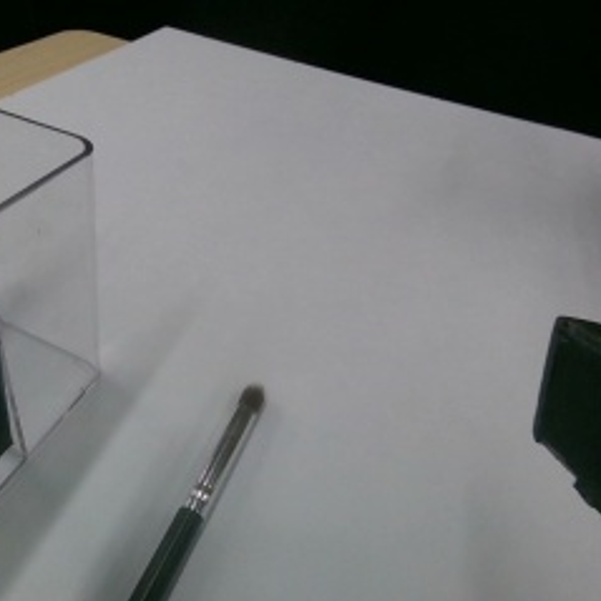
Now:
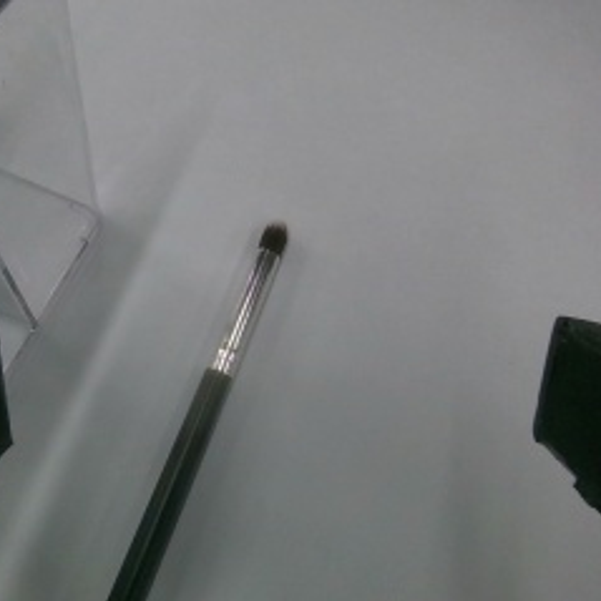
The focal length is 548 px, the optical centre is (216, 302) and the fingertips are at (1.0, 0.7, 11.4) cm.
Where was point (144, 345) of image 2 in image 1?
[123, 484]
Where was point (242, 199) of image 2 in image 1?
[225, 366]
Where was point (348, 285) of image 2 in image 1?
[320, 442]
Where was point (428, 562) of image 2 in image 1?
out of view
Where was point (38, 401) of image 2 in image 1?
[16, 530]
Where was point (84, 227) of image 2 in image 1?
[84, 379]
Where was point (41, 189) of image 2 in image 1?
[53, 347]
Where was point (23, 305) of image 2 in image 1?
[19, 433]
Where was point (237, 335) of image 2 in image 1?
[212, 479]
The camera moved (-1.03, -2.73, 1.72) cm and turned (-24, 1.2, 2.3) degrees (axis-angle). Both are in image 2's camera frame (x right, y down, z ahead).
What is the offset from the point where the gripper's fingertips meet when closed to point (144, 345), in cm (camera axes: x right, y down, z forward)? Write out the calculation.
Same point in image 1: (123, 484)
Lens distortion: small
Corrected for the turn = (123, 484) rotated by (24, -1.2, -2.3) degrees = (118, 252)
Shift in y = 252 − 345 = -93 px
Pixels from centre = 252 − 302 = -50 px
Depth = (focal length × move down − pixels from centre × move ahead) ÷ shift = (548 × (-2.73) − (-50) × 1.72) ÷ (-93) = (-1496.04 − (-86)) ÷ (-93) = -1410.04 ÷ (-93) = 15.2 cm
Right of the camera = (x − centre x) × depth ÷ focal length = (144 − 216) × 15.2 ÷ 548 = -2.0 cm
Down from the camera = (y − centre y) × depth ÷ focal length = (345 − 302) × 15.2 ÷ 548 = 1.2 cm
From the fingertips = (right, down, depth) − fingertips = (-2.0, 1.2, 15.2) − (1.0, 0.7, 11.4) = (-3.0, 0.5, 3.8) cm
Between the fingers? no
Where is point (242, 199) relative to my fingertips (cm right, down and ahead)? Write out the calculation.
Same point in image 1: (225, 366)
Lens distortion: small
Corrected for the turn = (225, 366) rotated by (24, -1.2, -2.3) degrees = (211, 131)
Shift in y = 131 − 199 = -68 px
Pixels from centre = 131 − 302 = -171 px
Depth = (focal length × move down − pixels from centre × move ahead) ÷ shift = (548 × (-2.73) − (-171) × 1.72) ÷ (-68) = (-1496.04 − (-294.12)) ÷ (-68) = -1201.92 ÷ (-68) = 17.7 cm
Right of the camera = (x − centre x) × depth ÷ focal length = (242 − 216) × 17.7 ÷ 548 = 0.8 cm
Down from the camera = (y − centre y) × depth ÷ focal length = (199 − 302) × 17.7 ÷ 548 = -3.3 cm
From the fingertips = (right, down, depth) − fingertips = (0.8, -3.3, 17.7) − (1.0, 0.7, 11.4) = (-0.2, -4.0, 6.3) cm
Between the fingers? no
